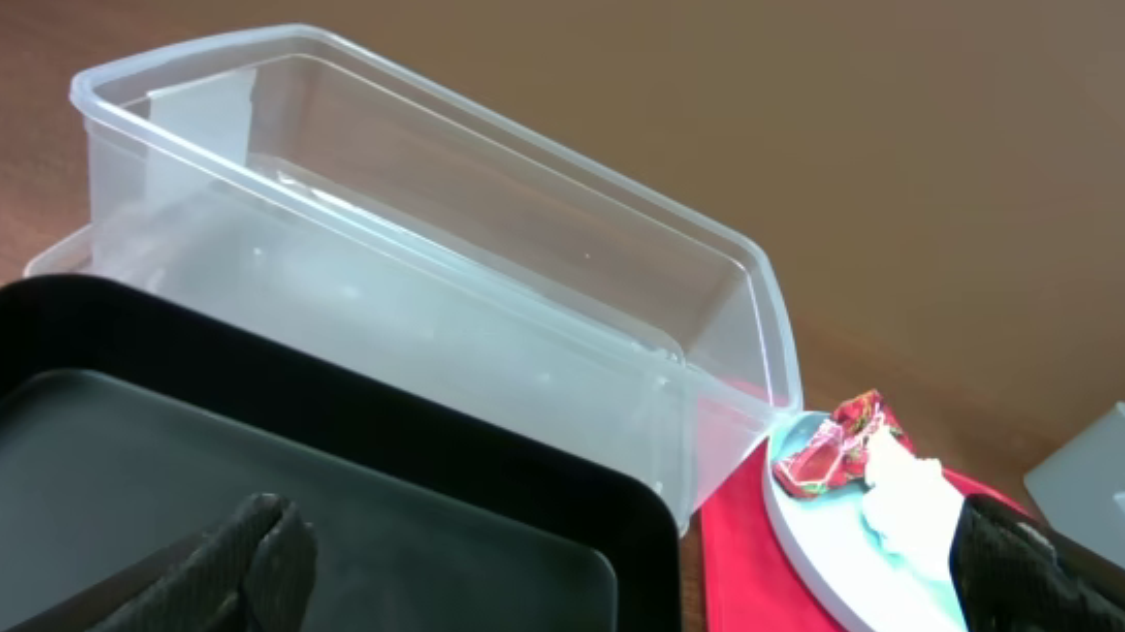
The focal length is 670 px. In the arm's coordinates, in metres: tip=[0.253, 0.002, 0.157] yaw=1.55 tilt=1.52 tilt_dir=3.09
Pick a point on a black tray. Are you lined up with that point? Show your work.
Black tray: at (151, 416)
Where the gripper would land if lowered vertically: below the image
Offset right in the image: about -0.126 m
Offset up in the image: about 0.135 m
Image right, in the arm's axes = (cos(yaw), sin(yaw)) = (cos(1.55), sin(1.55)) = (0.021, 1.000)
Image up, in the arm's axes = (-sin(yaw), cos(yaw)) = (-1.000, 0.021)
Move = offset right * image right + offset up * image up = -0.126 * (0.021, 1.000) + 0.135 * (-1.000, 0.021) = (-0.138, -0.123) m
Target = tip + move = (0.253, 0.002) + (-0.138, -0.123) = (0.115, -0.121) m
Distance to move = sqrt((-0.138)^2 + (-0.123)^2) = 0.185 m
Lined up (within 0.02 m)? 0.185 >= 0.02, so no
